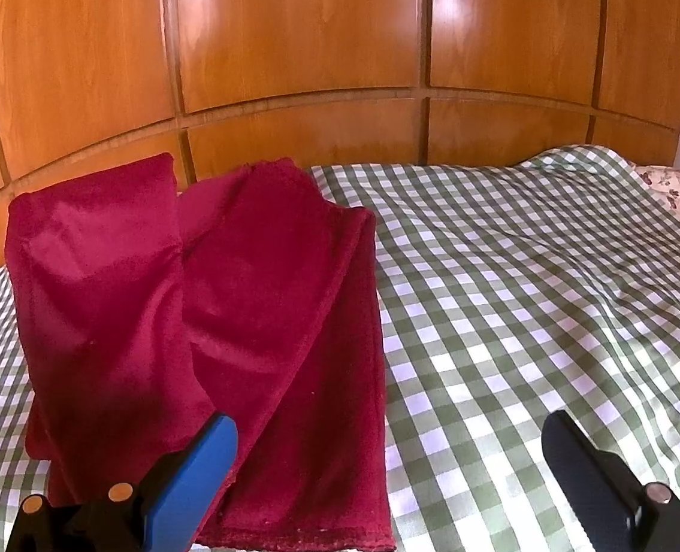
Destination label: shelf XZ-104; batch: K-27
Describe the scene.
A dark red, velvety cloth lies folded on a green and white checked sheet. Behind it is a curved surface of glossy brown wooden panels. Two gripper fingers reach in from the bottom of the view.

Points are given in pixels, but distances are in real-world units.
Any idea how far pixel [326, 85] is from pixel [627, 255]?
They're about 48.2 centimeters apart.

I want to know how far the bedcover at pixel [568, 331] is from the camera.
Depth: 24.9 centimeters.

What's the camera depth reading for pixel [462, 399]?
About 21.6 centimeters from the camera.

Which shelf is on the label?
Shelf XZ-104

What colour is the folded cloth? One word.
Red

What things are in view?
A folded cloth, a checked sheet, wooden panels, a bit of floral fabric and the gripper's fingers.

